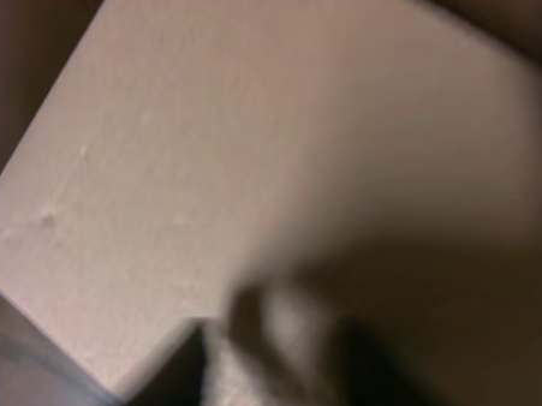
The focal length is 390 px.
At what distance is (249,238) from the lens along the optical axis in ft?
0.327

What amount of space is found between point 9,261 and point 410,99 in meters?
0.123

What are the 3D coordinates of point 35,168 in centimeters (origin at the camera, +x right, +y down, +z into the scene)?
(-6.9, -1.0, 11.4)

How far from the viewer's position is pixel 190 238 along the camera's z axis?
103 mm

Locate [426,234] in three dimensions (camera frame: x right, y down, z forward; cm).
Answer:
(3.7, 0.8, 9.2)

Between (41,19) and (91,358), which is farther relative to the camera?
(41,19)

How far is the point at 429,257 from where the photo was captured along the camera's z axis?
92mm

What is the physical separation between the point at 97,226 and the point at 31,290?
30 mm

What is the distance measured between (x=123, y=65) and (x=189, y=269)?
0.059 metres

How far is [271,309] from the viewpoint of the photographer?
0.099m

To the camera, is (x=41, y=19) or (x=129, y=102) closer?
(x=129, y=102)

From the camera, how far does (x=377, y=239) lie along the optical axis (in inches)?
3.71

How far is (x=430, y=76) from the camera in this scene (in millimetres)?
93

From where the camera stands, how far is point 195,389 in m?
0.084

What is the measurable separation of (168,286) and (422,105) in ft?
0.260

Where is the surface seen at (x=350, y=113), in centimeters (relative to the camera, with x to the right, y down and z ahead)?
(2.0, -2.2, 9.6)

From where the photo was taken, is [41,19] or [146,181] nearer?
[146,181]

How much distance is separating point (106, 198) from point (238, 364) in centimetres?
5.8

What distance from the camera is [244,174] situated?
0.100 meters

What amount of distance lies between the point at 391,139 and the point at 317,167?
0.062 feet

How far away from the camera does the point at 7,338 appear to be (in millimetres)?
241
